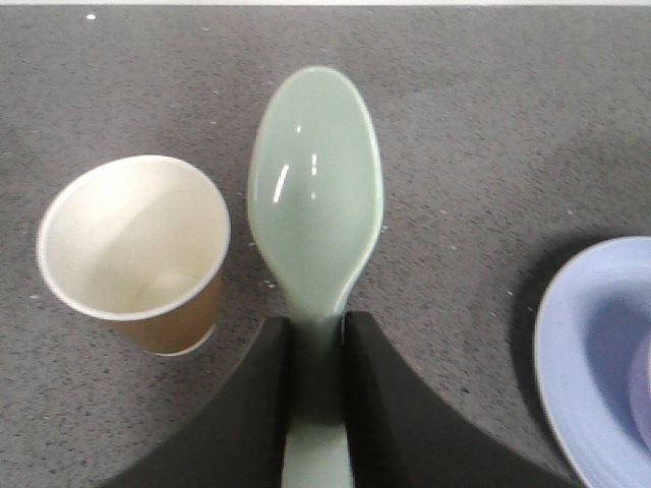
1. What's the depth of pixel (149, 361) in this frame?
33.8 cm.
2. Quick check: how far is pixel (72, 196) from pixel (120, 231)?
4.1 cm.
3. What's the spatial distance between pixel (488, 402) and pixel (135, 229)?
25.0 cm.
4. Depth-wise, how much farther is pixel (612, 390) than pixel (120, 231)?
4.2 cm.
5. Pixel (488, 402) or pixel (72, 196), which one's closer?
Pixel (72, 196).
6. Compute the depth of pixel (135, 229) in camera coordinates.
28.3 cm.
7. I want to know how far pixel (280, 355) is from the camera.
9.5 cm.
